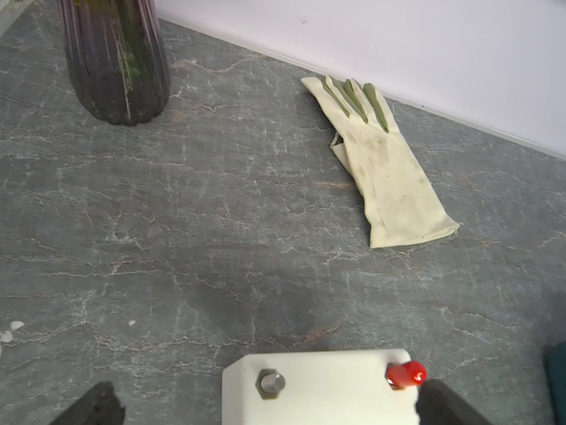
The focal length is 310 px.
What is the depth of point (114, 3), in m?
0.26
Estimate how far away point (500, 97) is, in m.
0.48
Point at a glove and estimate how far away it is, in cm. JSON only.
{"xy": [405, 213], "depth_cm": 38.2}
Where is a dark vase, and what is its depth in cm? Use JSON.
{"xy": [117, 59], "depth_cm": 29.9}
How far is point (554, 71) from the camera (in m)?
0.45
